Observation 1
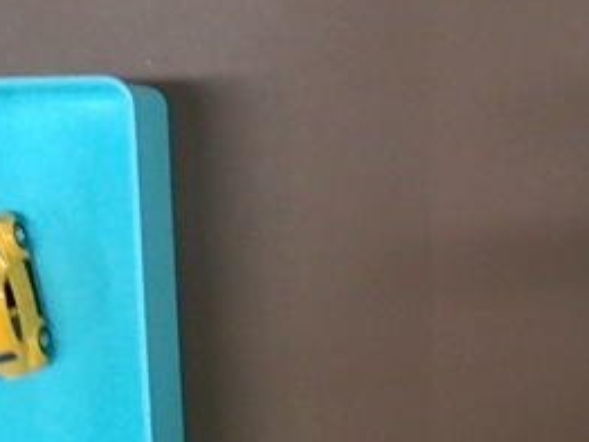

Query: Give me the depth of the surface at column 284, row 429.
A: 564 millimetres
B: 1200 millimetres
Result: A
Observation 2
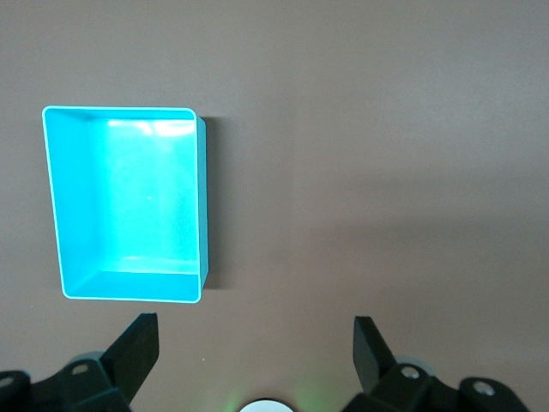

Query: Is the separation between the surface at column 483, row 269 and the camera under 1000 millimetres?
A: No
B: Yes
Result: B
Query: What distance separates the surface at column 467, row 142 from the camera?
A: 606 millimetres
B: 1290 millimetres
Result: A
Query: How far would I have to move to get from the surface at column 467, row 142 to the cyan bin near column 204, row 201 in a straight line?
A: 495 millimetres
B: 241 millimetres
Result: A
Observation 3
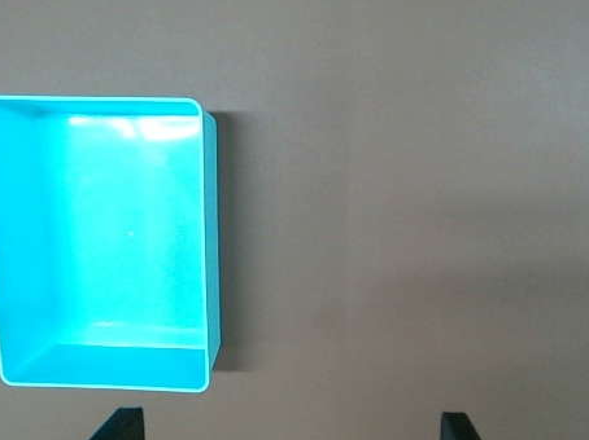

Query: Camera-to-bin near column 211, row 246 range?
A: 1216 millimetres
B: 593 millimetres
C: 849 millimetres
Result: B
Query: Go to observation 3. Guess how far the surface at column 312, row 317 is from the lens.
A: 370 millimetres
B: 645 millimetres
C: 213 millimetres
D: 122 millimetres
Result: B
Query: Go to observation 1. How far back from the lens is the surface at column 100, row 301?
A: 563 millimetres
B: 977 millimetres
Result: A
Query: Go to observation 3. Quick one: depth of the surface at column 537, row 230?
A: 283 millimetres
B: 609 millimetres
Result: B
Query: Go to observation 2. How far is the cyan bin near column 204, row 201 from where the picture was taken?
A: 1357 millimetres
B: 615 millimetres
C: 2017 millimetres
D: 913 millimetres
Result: B
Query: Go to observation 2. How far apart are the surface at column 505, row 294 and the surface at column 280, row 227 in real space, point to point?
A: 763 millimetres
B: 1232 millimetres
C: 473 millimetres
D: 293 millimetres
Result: C
